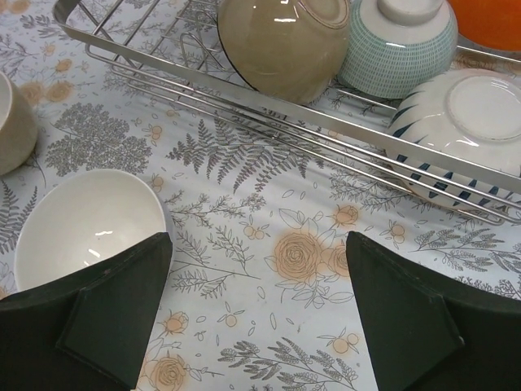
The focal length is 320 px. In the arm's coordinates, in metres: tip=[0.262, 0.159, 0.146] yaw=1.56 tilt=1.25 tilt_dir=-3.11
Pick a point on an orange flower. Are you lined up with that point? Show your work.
Orange flower: pixel (297, 252)
Going straight down, the gripper lands at: (279, 279)
Gap right in the image ≈ 0.016 m
Gap up in the image ≈ 0.022 m
Image right, in the arm's axes = (cos(yaw), sin(yaw)) = (cos(1.56), sin(1.56)) = (0.011, 1.000)
Image up, in the arm's axes = (-sin(yaw), cos(yaw)) = (-1.000, 0.011)
Move = gap right × image right + gap up × image up = 0.016 × (0.011, 1.000) + 0.022 × (-1.000, 0.011) = (-0.022, 0.016) m
Goal = tip + move = (0.262, 0.159) + (-0.022, 0.016) = (0.240, 0.175) m
Length of the move = √((-0.022)² + 0.016²) = 0.027 m
Lined up (within 0.02 m)? 0.027 ≥ 0.02, so no
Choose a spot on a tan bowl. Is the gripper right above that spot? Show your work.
Tan bowl: pixel (285, 45)
Going straight down, the gripper lands at: (279, 279)
Gap right in the image ≈ 0.014 m
Gap up in the image ≈ 0.139 m
Image right, in the arm's axes = (cos(yaw), sin(yaw)) = (cos(1.56), sin(1.56)) = (0.011, 1.000)
Image up, in the arm's axes = (-sin(yaw), cos(yaw)) = (-1.000, 0.011)
Move = gap right × image right + gap up × image up = 0.014 × (0.011, 1.000) + 0.139 × (-1.000, 0.011) = (-0.139, 0.016) m
Goal = tip + move = (0.262, 0.159) + (-0.139, 0.016) = (0.123, 0.175) m
Length of the move = √((-0.139)² + 0.016²) = 0.140 m
Lined up (within 0.02 m)? 0.140 ≥ 0.02, so no
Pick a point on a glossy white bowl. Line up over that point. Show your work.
Glossy white bowl: pixel (100, 212)
Going straight down, the gripper lands at: (279, 279)
Gap right in the image ≈ -0.158 m
Gap up in the image ≈ 0.056 m
Image right, in the arm's axes = (cos(yaw), sin(yaw)) = (cos(1.56), sin(1.56)) = (0.011, 1.000)
Image up, in the arm's axes = (-sin(yaw), cos(yaw)) = (-1.000, 0.011)
Move = gap right × image right + gap up × image up = -0.158 × (0.011, 1.000) + 0.056 × (-1.000, 0.011) = (-0.058, -0.157) m
Goal = tip + move = (0.262, 0.159) + (-0.058, -0.157) = (0.204, 0.002) m
Length of the move = √((-0.058)² + (-0.157)²) = 0.167 m
Lined up already (within 0.02 m)? 0.167 ≥ 0.02, so no
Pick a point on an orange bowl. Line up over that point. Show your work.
Orange bowl: pixel (489, 22)
Going straight down, the gripper lands at: (279, 279)
Gap right in the image ≈ 0.191 m
Gap up in the image ≈ 0.208 m
Image right, in the arm's axes = (cos(yaw), sin(yaw)) = (cos(1.56), sin(1.56)) = (0.011, 1.000)
Image up, in the arm's axes = (-sin(yaw), cos(yaw)) = (-1.000, 0.011)
Move = gap right × image right + gap up × image up = 0.191 × (0.011, 1.000) + 0.208 × (-1.000, 0.011) = (-0.206, 0.193) m
Goal = tip + move = (0.262, 0.159) + (-0.206, 0.193) = (0.056, 0.352) m
Length of the move = √((-0.206)² + 0.193²) = 0.282 m
Lined up already (within 0.02 m)? 0.282 ≥ 0.02, so no
